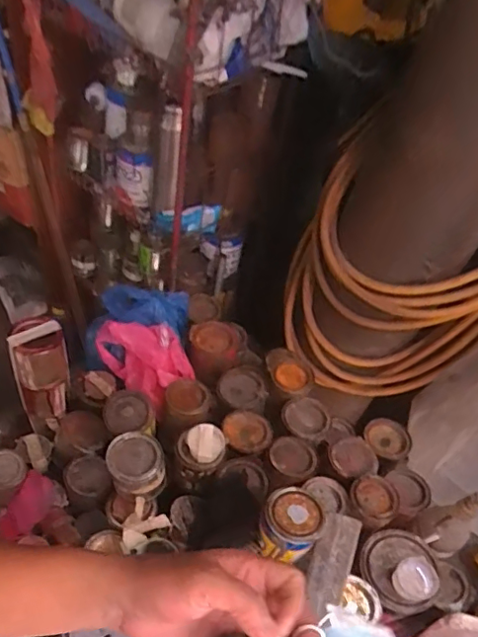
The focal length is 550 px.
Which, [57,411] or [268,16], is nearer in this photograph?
[57,411]

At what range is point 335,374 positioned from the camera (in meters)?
1.173

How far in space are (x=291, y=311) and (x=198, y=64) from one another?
18.09 inches

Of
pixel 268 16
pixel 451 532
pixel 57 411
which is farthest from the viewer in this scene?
pixel 268 16

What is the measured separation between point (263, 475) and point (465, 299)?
1.594 feet

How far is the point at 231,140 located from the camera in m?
1.289

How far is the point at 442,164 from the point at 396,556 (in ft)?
1.865

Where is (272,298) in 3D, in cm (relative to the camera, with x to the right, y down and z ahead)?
(7.8, -2.4, 156.3)

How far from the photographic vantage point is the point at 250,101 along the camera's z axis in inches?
50.22

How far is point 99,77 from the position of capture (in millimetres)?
1353

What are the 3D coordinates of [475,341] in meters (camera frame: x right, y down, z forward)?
(0.413, 0.063, 1.065)

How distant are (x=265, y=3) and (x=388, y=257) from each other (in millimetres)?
499

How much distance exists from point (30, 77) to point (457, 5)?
33.44 inches

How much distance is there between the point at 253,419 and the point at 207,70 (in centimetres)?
64.1

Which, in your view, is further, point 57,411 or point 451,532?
point 57,411

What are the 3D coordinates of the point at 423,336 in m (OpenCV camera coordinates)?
(0.334, 0.055, 1.102)

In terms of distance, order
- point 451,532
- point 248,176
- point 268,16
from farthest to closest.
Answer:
point 248,176 > point 268,16 > point 451,532

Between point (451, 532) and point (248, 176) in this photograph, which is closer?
point (451, 532)

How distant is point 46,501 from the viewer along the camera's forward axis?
75.2 cm

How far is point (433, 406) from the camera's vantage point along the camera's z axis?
1.099m

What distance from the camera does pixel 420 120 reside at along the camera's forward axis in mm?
936

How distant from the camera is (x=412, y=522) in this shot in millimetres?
770

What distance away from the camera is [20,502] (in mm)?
739
